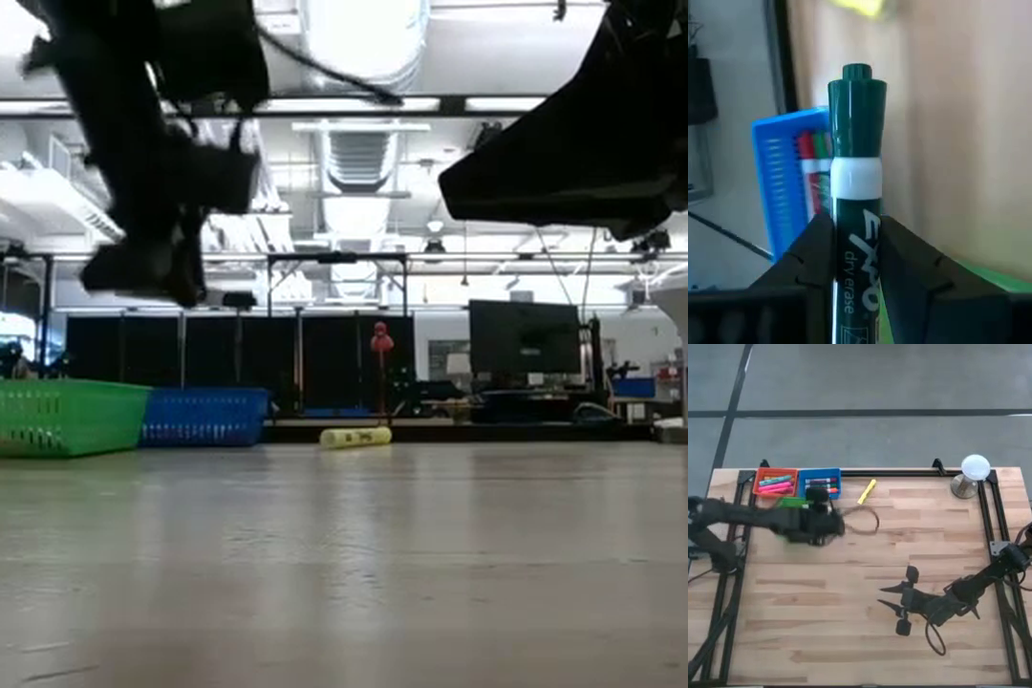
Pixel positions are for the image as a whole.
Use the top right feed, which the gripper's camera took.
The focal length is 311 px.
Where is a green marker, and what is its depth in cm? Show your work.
Pixel: (854, 191)
Endpoints: (833, 204), (879, 204)
Size in pixels = 879 - 833 = 46 px
Real size ~ 1.5 cm
Depth = focal length * real size / size in pixels = 311 * 1.5 / 46 = 10.1 cm
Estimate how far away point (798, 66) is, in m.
0.319
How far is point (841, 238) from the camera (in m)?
0.095
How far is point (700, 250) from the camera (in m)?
3.350
